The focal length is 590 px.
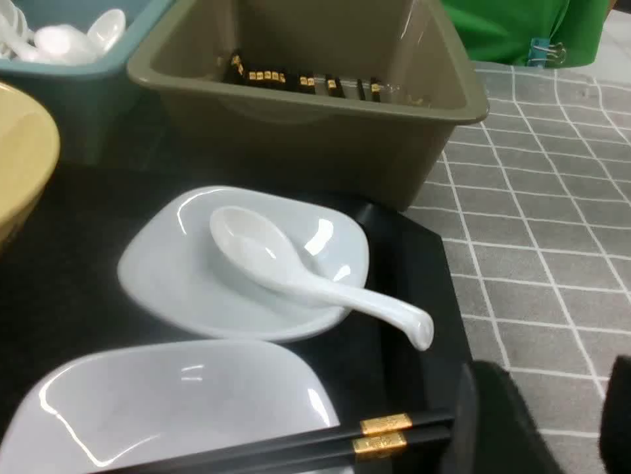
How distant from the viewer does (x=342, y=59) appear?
60.5 centimetres

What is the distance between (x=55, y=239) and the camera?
0.36 m

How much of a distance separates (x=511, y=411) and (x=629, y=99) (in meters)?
0.62

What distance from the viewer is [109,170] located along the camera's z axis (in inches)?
15.97

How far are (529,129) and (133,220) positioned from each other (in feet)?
1.19

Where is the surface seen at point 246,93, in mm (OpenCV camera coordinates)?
(-40, -84, 351)

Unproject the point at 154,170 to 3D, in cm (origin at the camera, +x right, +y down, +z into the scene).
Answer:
(-11.9, -4.9, 45.0)

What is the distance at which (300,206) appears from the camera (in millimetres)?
361

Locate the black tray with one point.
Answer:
[414, 263]

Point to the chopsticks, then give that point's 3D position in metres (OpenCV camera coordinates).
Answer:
(315, 444), at (0.000, 0.085, 0.243)

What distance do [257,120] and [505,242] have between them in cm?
18.0

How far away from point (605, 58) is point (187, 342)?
2.138 feet

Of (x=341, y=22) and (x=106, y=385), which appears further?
(x=341, y=22)

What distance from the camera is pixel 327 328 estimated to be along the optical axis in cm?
29.7

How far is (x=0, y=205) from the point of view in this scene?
0.31m

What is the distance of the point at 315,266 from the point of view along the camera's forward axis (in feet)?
1.13

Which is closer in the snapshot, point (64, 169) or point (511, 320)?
point (511, 320)

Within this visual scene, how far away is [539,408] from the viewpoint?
0.28 m

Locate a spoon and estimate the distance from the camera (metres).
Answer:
(263, 253), 0.359 metres

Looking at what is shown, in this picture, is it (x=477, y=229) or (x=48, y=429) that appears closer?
(x=48, y=429)

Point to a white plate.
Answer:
(171, 402)
